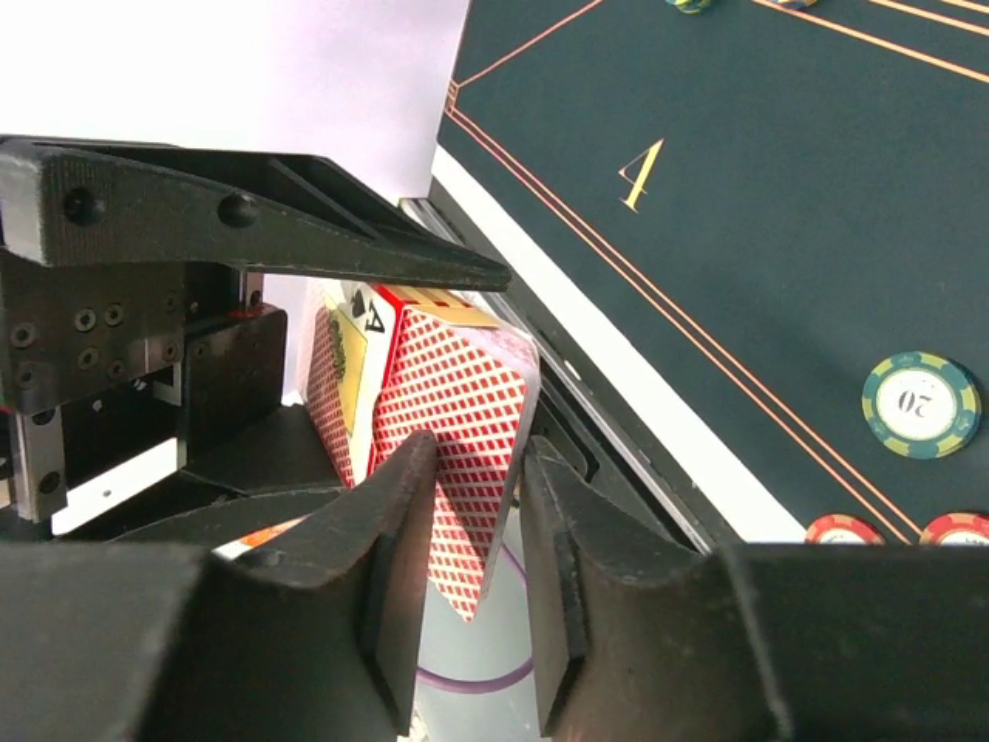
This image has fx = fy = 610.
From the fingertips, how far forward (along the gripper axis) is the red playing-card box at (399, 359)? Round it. The approach depth from the fingertips to the red playing-card box at (399, 359) is about 2 cm.
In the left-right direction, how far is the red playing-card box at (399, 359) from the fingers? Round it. The sideways correction needed to align the end effector with the red playing-card box at (399, 359) is 2 cm to the left.
